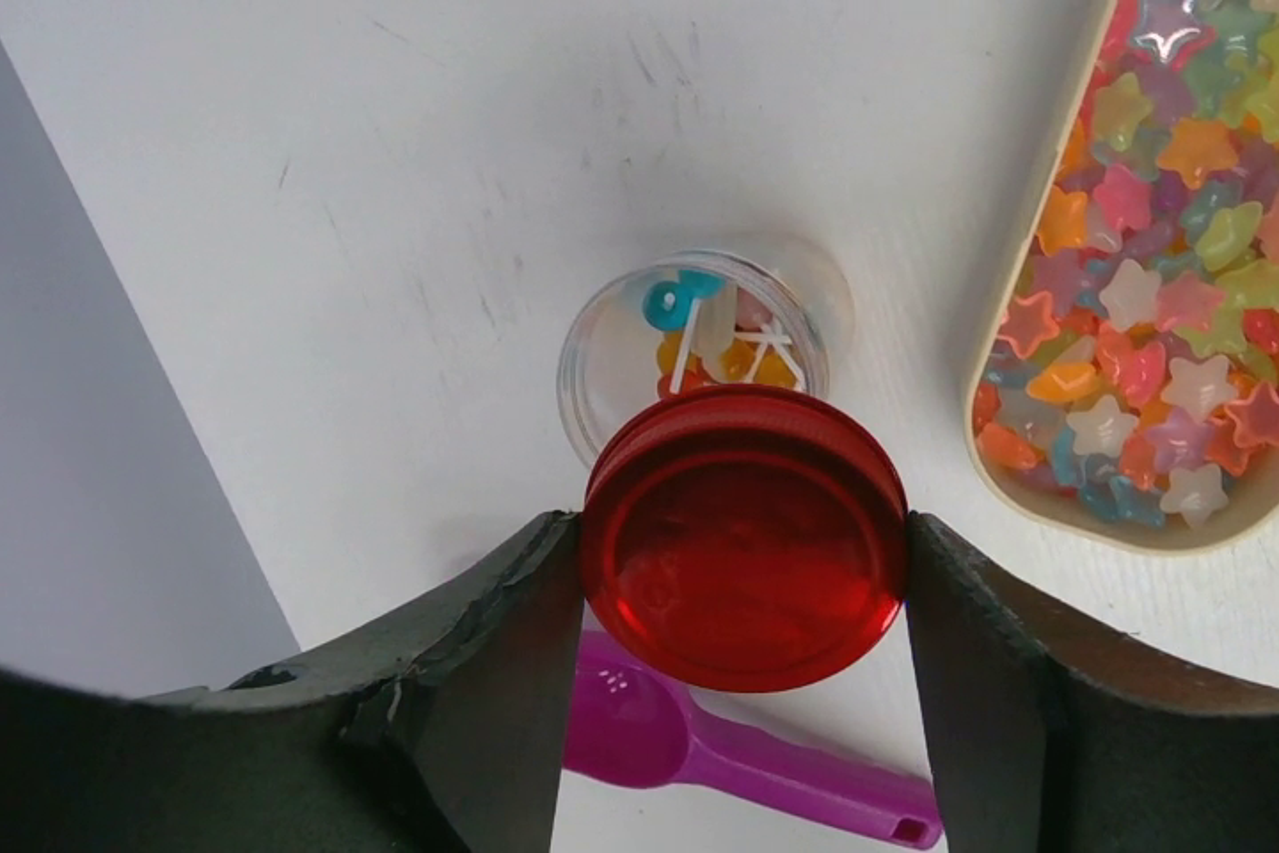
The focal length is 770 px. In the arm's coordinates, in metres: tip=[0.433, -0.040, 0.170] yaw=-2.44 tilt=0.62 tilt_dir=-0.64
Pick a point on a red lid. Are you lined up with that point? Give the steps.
Red lid: at (743, 550)
Where the gripper would land if it went straight down: (748, 529)
Error right in the image ≈ 0.003 m
Error up in the image ≈ 0.003 m
Image right, in the arm's axes = (cos(yaw), sin(yaw)) = (cos(-2.44), sin(-2.44)) = (-0.764, -0.645)
Image up, in the arm's axes = (-sin(yaw), cos(yaw)) = (0.645, -0.764)
Move = error right * image right + error up * image up = 0.003 * (-0.764, -0.645) + 0.003 * (0.645, -0.764) = (0.000, -0.004) m
Goal = tip + move = (0.433, -0.040) + (0.000, -0.004) = (0.433, -0.044) m
Distance to move = sqrt(0.000^2 + (-0.004)^2) = 0.004 m
Lined up (within 0.02 m)? 0.004 < 0.02, so yes
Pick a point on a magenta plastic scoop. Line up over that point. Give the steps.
Magenta plastic scoop: at (649, 741)
Where the gripper would land if it went straight down: (748, 529)
Error right in the image ≈ -0.065 m
Error up in the image ≈ -0.152 m
Image right, in the arm's axes = (cos(yaw), sin(yaw)) = (cos(-2.44), sin(-2.44)) = (-0.764, -0.645)
Image up, in the arm's axes = (-sin(yaw), cos(yaw)) = (0.645, -0.764)
Move = error right * image right + error up * image up = -0.065 * (-0.764, -0.645) + (-0.152) * (0.645, -0.764) = (-0.048, 0.158) m
Goal = tip + move = (0.433, -0.040) + (-0.048, 0.158) = (0.385, 0.118) m
Distance to move = sqrt((-0.048)^2 + 0.158^2) = 0.165 m
Lined up before moving (within 0.02 m)? 0.165 >= 0.02, so no
